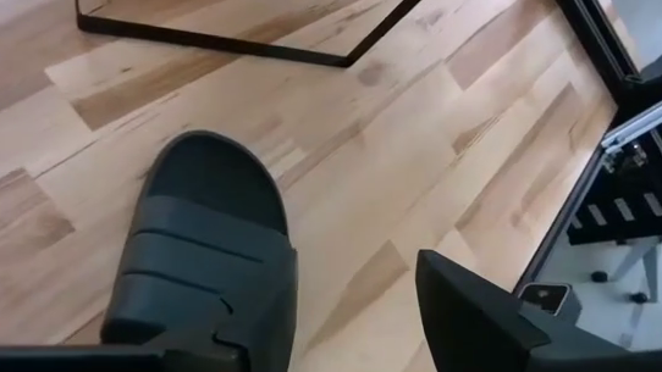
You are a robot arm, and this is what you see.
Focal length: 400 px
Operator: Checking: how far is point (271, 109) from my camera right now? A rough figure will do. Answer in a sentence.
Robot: From where the picture was taken, point (271, 109) is about 302 mm away.
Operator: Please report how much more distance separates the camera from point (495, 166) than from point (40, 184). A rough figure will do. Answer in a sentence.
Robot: Along the depth axis, point (495, 166) lies beyond point (40, 184) by 209 mm.
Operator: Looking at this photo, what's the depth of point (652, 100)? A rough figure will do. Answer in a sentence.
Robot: Point (652, 100) has a depth from the camera of 583 mm.
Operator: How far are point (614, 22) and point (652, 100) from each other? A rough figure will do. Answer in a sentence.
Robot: The Euclidean distance from point (614, 22) to point (652, 100) measures 149 mm.
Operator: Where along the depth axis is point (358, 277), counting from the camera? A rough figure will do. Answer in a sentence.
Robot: The distance from the camera to point (358, 277) is 302 mm.
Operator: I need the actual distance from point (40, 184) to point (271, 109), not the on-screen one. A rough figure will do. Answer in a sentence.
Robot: The distance separating point (40, 184) and point (271, 109) is roughly 155 mm.
